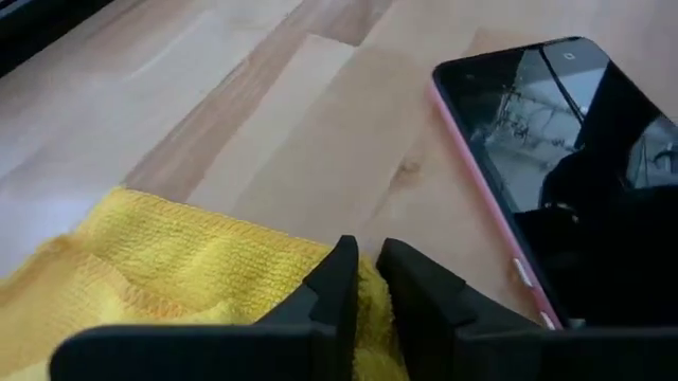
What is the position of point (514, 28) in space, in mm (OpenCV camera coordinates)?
(78, -76, 154)

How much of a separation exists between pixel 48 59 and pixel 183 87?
73 mm

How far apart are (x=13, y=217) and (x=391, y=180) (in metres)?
0.131

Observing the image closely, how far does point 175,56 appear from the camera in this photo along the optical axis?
0.155 metres

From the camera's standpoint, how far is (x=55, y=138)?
13.4cm

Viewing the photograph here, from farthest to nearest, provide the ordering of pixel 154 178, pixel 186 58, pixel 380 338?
pixel 186 58, pixel 154 178, pixel 380 338

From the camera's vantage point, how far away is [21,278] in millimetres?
105

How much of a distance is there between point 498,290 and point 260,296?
0.224 feet

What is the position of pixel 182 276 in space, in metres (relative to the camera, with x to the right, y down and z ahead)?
(-0.048, 0.025, 0.103)

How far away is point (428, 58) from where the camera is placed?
147 mm

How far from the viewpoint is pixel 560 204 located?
0.109 meters

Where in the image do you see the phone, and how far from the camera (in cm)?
(561, 180), 11.3 cm

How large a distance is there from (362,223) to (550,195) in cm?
6.2

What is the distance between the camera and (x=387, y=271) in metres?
0.100

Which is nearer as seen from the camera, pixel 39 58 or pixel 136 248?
pixel 136 248

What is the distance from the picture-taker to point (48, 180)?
124mm

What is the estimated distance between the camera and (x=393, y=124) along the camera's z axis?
130 mm

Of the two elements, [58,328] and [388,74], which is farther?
[388,74]
